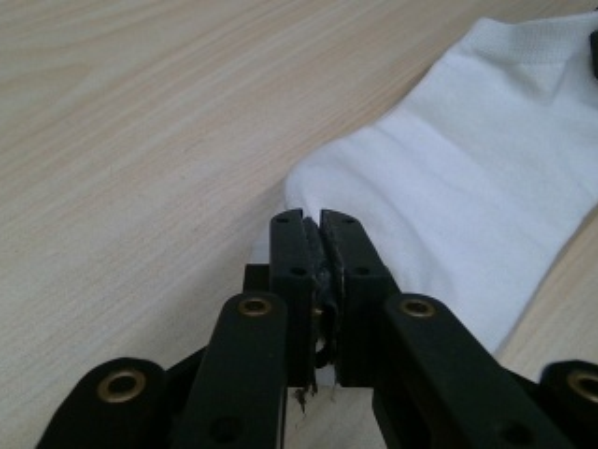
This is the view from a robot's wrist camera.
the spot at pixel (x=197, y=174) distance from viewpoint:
14.8 cm
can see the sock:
True
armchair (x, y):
Can't see any armchair
